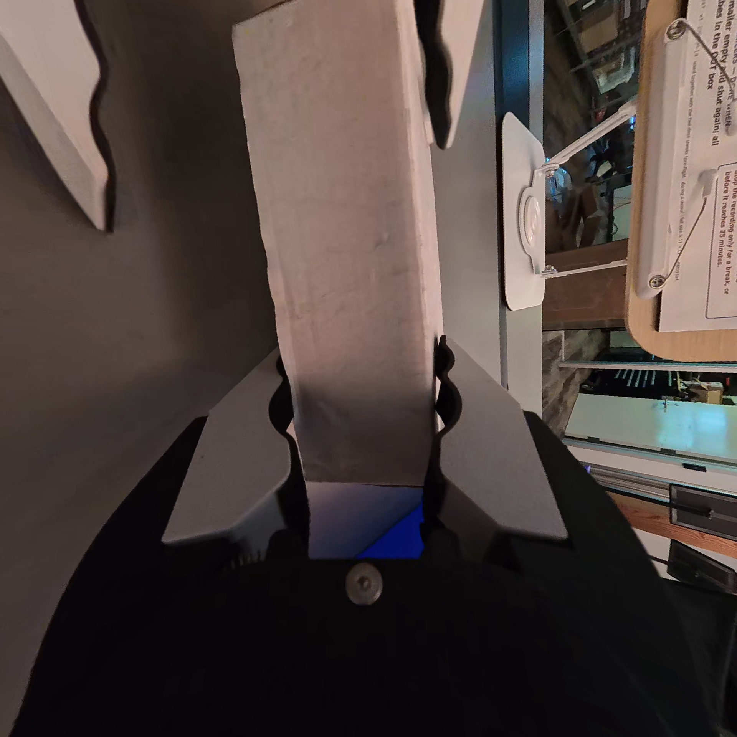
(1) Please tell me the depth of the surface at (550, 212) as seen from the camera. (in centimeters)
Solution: 252.9 cm
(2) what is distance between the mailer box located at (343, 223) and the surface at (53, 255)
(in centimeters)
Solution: 9.8 cm
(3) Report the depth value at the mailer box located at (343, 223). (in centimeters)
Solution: 9.6 cm
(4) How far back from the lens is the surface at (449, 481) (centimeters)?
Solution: 7.1 cm
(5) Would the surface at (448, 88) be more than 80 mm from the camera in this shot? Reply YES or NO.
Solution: YES
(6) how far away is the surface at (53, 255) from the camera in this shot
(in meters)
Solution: 0.103 m
